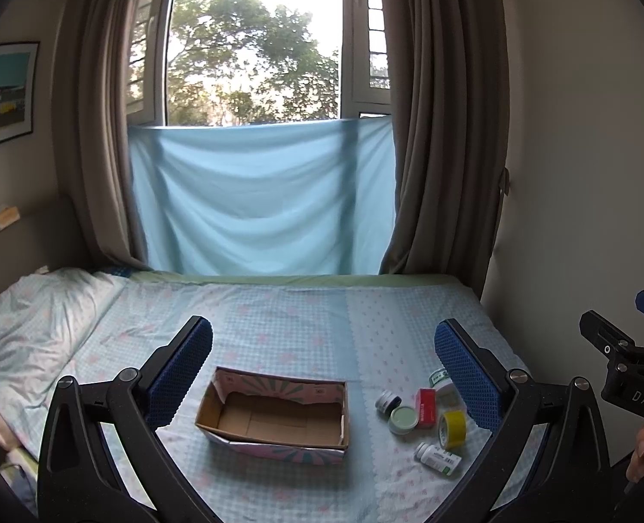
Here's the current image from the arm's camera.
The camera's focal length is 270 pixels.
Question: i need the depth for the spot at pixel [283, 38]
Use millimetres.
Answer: 836

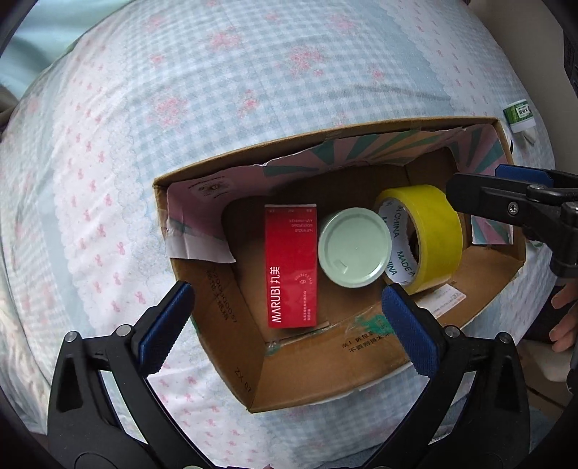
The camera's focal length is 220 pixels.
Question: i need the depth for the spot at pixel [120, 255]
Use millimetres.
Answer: 198

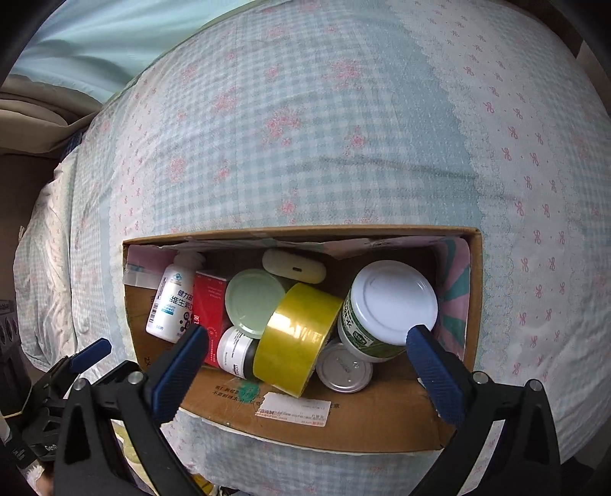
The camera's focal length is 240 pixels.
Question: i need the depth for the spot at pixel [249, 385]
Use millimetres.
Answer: 221

